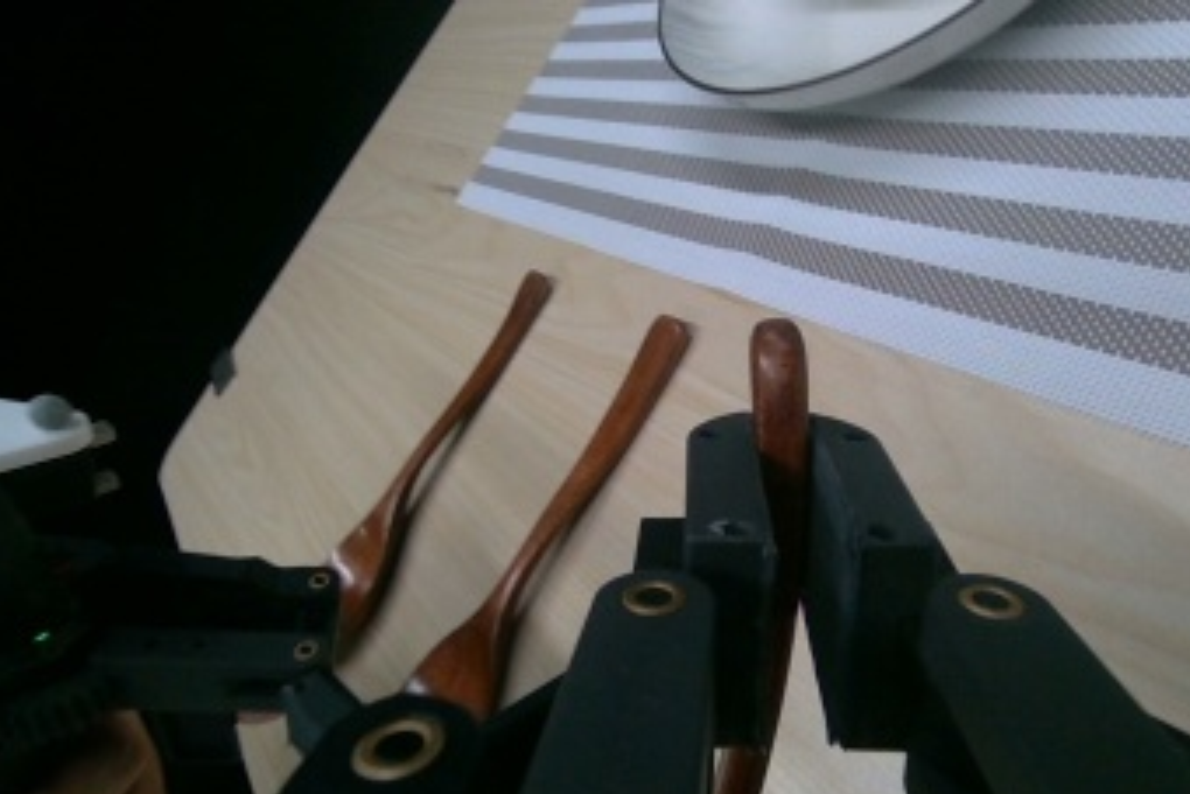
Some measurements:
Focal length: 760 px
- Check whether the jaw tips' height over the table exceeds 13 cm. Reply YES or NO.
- NO
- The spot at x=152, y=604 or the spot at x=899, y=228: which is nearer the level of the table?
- the spot at x=899, y=228
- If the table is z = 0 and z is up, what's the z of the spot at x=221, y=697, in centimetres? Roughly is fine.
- 8 cm
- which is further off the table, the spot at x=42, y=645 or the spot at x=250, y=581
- the spot at x=42, y=645
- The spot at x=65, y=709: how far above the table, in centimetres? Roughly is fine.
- 11 cm
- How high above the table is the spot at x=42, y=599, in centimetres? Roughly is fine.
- 12 cm
